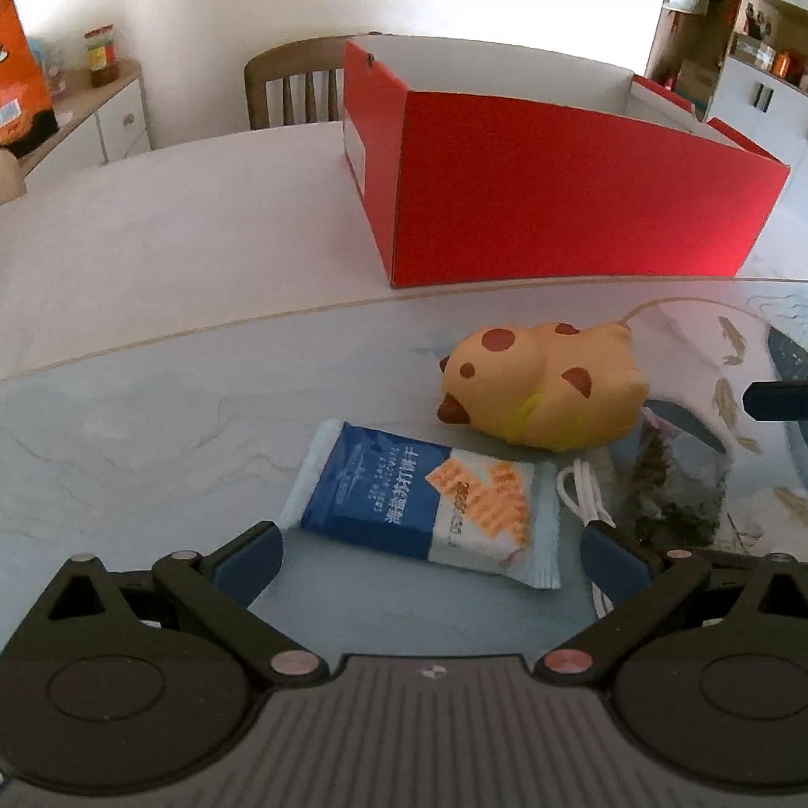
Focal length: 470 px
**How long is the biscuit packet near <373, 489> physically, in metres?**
0.096

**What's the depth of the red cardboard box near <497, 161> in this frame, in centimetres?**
18.9

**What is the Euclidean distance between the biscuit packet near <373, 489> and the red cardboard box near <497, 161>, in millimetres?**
153

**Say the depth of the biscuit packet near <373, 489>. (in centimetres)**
15.4

